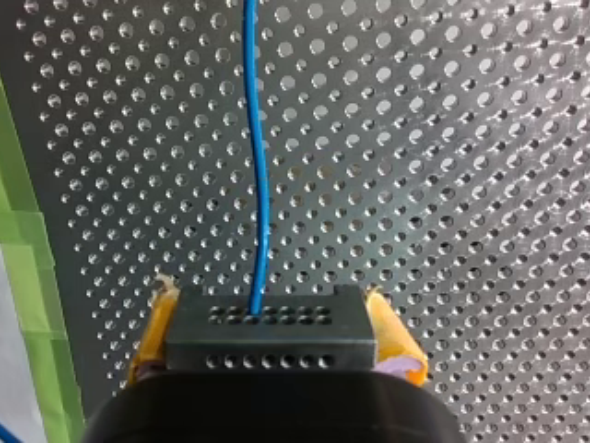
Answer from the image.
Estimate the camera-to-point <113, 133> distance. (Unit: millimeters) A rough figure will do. 378
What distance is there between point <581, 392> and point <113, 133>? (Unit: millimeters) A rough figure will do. 394
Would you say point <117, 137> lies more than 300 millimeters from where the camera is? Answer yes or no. yes
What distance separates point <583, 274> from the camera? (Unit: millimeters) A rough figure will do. 394
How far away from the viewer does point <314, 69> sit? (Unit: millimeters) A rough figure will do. 353
